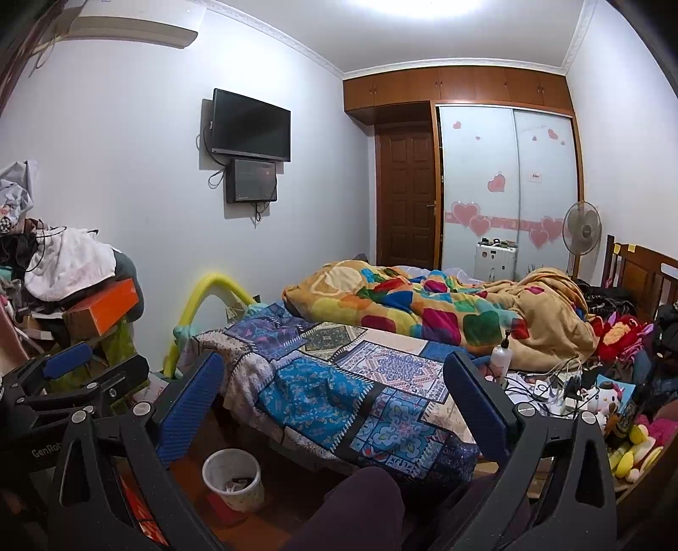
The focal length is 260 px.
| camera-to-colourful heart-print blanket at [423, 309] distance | 0.93 m |
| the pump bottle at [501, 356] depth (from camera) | 0.66 m |
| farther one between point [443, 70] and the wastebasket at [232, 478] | point [443, 70] |
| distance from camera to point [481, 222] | 2.14 m |
